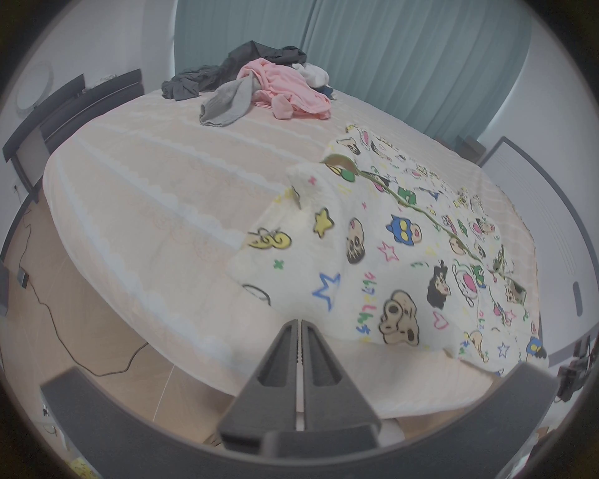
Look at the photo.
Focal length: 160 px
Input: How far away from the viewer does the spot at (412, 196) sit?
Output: Somewhere near 22.8 centimeters.
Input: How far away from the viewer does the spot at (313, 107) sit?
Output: Somewhere near 31.6 centimeters.
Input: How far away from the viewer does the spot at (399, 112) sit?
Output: Somewhere near 102.4 centimeters.
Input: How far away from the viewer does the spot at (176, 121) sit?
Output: Somewhere near 21.8 centimeters.
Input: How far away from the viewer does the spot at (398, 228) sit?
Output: Somewhere near 17.9 centimeters.
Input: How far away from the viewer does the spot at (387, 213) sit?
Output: Somewhere near 18.4 centimeters.
